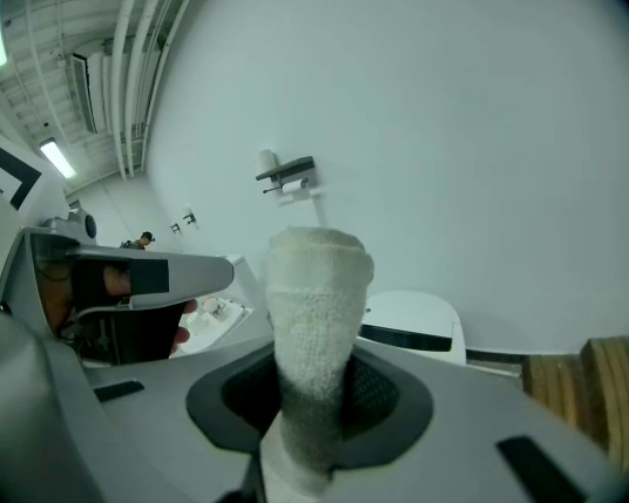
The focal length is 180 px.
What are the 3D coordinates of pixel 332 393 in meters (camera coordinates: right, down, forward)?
(0.009, 0.069, 0.073)

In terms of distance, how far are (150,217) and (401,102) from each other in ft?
13.838

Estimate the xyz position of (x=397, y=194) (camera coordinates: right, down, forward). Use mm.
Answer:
(285, -198, 567)

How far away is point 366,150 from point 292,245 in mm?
611

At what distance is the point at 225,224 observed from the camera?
4.600ft

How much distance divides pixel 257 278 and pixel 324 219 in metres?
0.981

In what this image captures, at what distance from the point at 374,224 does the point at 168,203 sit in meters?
3.105

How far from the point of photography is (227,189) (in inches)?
45.02

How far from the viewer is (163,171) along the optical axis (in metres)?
1.845

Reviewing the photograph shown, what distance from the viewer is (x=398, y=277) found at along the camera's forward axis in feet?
2.375

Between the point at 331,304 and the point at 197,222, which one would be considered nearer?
the point at 331,304

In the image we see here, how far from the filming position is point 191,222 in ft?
6.268

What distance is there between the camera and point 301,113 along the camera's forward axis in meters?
0.600

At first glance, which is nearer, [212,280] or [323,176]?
[212,280]

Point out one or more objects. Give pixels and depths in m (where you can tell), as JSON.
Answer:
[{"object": "lid", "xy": [410, 318], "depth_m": 0.508}, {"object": "cloth", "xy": [311, 306], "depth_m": 0.075}, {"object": "boards", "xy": [603, 387]}]

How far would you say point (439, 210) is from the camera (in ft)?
1.665

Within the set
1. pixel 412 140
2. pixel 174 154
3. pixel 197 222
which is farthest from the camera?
pixel 197 222

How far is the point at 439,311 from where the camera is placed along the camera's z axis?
1.615 ft
